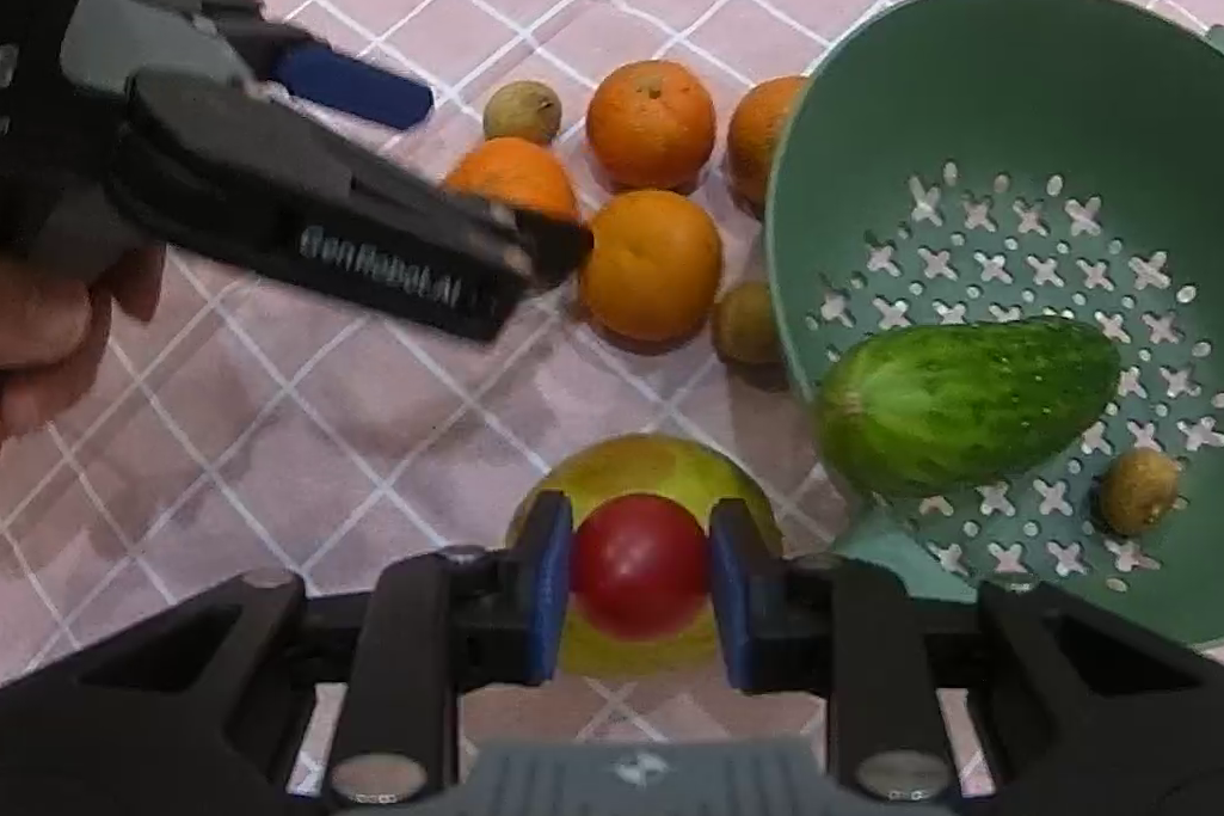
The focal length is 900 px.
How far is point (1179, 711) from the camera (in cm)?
5.9
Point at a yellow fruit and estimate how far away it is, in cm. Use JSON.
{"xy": [746, 319], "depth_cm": 26.2}
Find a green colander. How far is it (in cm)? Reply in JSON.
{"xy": [998, 152], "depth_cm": 29.2}
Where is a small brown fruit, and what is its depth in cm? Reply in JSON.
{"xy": [521, 109], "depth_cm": 29.3}
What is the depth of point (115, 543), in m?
0.25
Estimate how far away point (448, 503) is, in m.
0.26
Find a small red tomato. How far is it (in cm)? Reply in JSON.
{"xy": [640, 557], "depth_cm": 13.5}
